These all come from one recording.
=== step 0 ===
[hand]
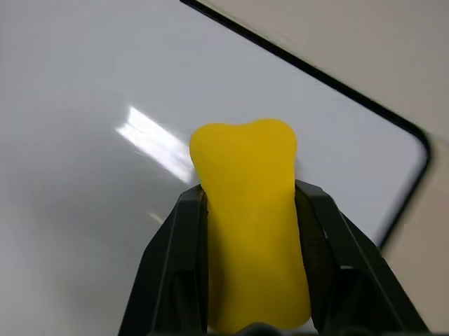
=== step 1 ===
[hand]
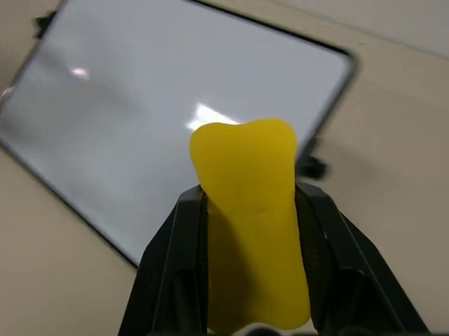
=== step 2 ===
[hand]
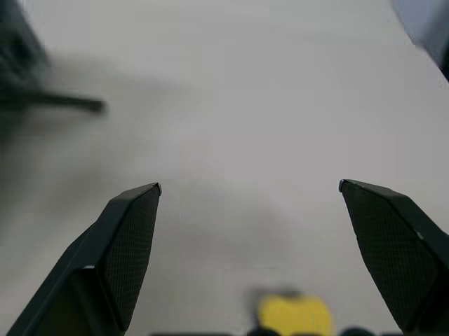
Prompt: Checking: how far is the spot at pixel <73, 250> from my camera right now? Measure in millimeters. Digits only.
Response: 63

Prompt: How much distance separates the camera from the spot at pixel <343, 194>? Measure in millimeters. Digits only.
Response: 106

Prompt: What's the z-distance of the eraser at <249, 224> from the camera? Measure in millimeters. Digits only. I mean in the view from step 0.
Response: 86

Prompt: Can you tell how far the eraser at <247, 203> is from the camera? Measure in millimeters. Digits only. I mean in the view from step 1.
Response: 87

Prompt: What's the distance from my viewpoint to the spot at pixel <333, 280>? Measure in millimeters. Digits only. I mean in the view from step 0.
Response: 63

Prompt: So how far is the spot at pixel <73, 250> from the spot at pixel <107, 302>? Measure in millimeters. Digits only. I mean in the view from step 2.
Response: 14

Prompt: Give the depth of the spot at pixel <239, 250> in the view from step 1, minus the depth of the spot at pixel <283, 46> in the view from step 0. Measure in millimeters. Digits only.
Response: -38

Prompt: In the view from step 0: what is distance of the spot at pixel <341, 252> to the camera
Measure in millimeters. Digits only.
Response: 64

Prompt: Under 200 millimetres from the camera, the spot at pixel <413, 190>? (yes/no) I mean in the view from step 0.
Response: yes

